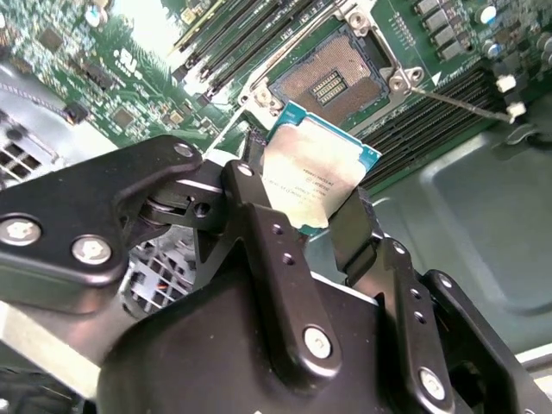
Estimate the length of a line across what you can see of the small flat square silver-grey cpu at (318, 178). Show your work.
Real size ≈ 4.3 cm
Endpoints: (265, 147), (348, 196)
Size in pixels = √((348 - 265)² + (196 - 147)²) = 96 px
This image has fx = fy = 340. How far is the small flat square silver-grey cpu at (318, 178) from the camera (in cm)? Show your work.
Distance = focal length × real size / size in pixels = 340 × 4.3 / 96 = 15.2 cm
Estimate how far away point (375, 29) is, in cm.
19.3
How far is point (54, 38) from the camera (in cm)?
20.5
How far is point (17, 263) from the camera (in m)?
0.05
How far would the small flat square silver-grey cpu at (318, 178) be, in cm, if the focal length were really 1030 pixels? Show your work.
Distance = focal length × real size / size in pixels = 1030 × 4.3 / 96 = 46.1 cm
